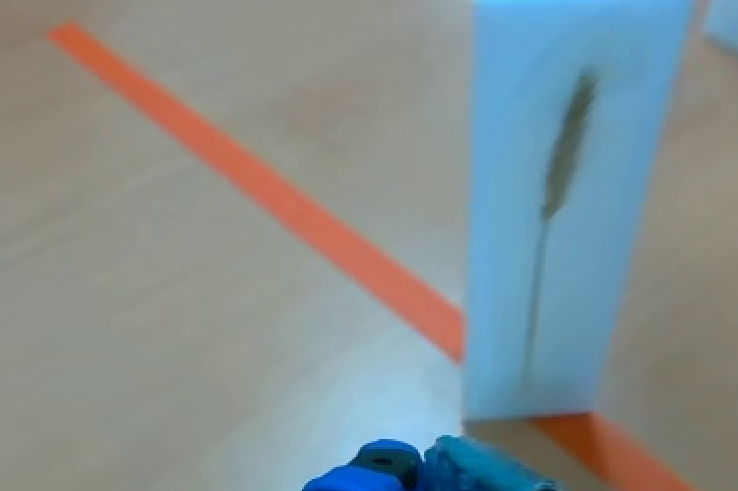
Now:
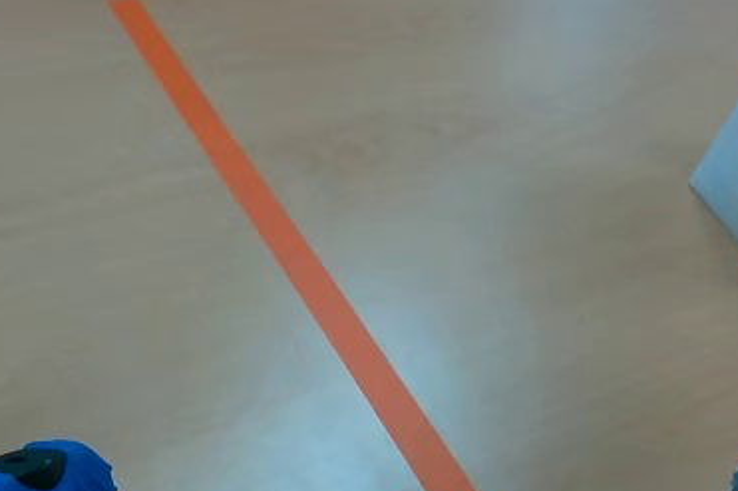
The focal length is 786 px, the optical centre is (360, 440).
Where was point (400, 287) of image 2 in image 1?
[424, 215]
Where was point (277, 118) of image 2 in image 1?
[246, 90]
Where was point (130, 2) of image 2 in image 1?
[68, 28]
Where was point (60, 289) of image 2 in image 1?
[63, 312]
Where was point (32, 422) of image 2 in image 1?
[66, 453]
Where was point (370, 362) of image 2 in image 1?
[415, 298]
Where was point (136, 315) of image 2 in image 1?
[149, 317]
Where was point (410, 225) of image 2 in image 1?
[416, 153]
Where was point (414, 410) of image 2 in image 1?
hidden
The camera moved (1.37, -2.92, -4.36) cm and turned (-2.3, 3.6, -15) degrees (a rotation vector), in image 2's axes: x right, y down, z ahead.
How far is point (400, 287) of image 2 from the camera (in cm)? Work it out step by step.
In image 1: (424, 215)
Lens distortion: small
Without the rotation = (424, 215) rotated by (2.3, -3.6, 15) degrees = (436, 200)
Shift in y = 200 - 287 = -87 px
Pixels from centre = 200 - 440 = -240 px
Depth = (focal length × move down - pixels from centre × move ahead) / shift = (786 × (-2.92) - (-240) × (-4.36)) / (-87) = (-2295.12 - 1046.4) / (-87) = -3341.52 / (-87) = 38.4 cm
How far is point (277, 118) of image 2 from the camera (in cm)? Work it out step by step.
In image 1: (246, 90)
Lens distortion: small
Without the rotation = (246, 90) rotated by (2.3, -3.6, 15) degrees = (295, 24)
Shift in y = 24 - 118 = -94 px
Pixels from centre = 24 - 440 = -416 px
Depth = (focal length × move down - pixels from centre × move ahead) / shift = (786 × (-2.92) - (-416) × (-4.36)) / (-94) = (-2295.12 - 1813.76) / (-94) = -4108.88 / (-94) = 43.7 cm
